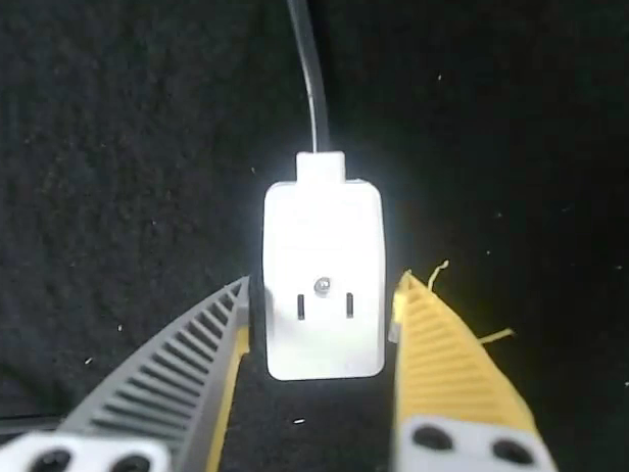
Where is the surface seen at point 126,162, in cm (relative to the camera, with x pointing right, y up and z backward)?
(-5.4, 2.1, -13.2)

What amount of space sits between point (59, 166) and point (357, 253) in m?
0.09

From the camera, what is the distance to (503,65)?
0.13 metres

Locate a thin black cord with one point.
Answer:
(307,71)

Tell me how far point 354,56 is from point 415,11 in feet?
0.07

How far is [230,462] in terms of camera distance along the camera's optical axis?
154mm

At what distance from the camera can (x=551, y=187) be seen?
13.8 cm

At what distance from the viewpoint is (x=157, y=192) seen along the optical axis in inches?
5.27

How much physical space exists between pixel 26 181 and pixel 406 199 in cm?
11.1

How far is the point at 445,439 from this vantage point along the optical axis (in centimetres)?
7.7

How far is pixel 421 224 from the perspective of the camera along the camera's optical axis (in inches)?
5.50

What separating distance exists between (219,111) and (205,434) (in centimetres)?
8.4

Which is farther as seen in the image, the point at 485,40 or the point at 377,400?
the point at 377,400

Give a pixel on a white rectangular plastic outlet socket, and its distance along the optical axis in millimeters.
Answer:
(323, 255), 115 millimeters

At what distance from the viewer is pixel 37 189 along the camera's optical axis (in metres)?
0.13

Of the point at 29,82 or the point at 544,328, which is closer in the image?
the point at 29,82

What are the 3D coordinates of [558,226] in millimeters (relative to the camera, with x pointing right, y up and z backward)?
(73, 3, -141)

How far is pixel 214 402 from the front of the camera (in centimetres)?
9.2

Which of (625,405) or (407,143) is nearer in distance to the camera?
(407,143)
